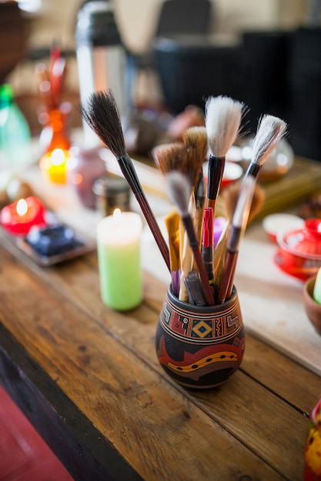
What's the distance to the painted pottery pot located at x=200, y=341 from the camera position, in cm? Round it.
roughly 69 centimeters

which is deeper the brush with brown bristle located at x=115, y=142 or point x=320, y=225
point x=320, y=225

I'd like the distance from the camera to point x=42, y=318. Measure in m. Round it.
roughly 0.86 meters

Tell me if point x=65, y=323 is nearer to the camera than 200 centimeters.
yes

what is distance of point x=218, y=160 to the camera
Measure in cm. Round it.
roughly 67 centimeters

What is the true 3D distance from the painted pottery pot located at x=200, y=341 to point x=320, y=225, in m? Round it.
roughly 0.28 meters

